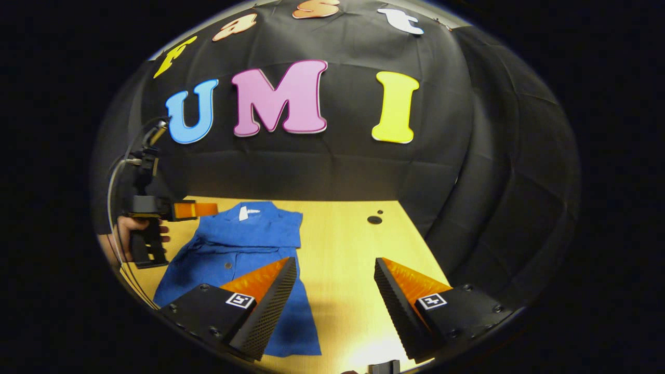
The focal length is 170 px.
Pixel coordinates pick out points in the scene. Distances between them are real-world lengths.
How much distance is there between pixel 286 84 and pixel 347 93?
21.7 cm

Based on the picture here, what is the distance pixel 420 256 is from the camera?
0.391m

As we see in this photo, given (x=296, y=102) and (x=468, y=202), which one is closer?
(x=296, y=102)

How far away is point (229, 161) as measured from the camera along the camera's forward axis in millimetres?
596

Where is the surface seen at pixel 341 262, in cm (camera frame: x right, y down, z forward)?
(2.2, 20.8, 39.3)

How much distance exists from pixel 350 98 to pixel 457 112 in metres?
0.498

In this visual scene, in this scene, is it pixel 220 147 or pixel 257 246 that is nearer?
pixel 257 246

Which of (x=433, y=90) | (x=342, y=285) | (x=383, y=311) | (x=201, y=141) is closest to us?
(x=383, y=311)

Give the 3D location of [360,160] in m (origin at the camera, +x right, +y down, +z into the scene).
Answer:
(0.104, -0.129, 0.612)

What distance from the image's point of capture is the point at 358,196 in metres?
0.702

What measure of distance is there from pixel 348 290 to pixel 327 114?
1.938 ft

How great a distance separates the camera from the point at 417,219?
0.775 meters

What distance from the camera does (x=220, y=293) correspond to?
61 millimetres

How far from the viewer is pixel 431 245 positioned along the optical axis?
740mm

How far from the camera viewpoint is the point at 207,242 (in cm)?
38.5

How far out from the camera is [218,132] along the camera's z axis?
0.526m

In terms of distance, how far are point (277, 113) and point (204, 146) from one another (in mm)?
388

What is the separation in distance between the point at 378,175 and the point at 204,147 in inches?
30.43

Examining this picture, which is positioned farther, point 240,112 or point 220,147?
point 220,147

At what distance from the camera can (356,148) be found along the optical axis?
23.06 inches

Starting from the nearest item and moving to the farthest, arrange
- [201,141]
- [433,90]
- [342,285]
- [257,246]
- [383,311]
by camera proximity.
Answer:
1. [383,311]
2. [342,285]
3. [257,246]
4. [433,90]
5. [201,141]

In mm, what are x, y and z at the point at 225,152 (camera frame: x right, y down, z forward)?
(-453, -181, 575)

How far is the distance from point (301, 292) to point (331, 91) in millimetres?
663
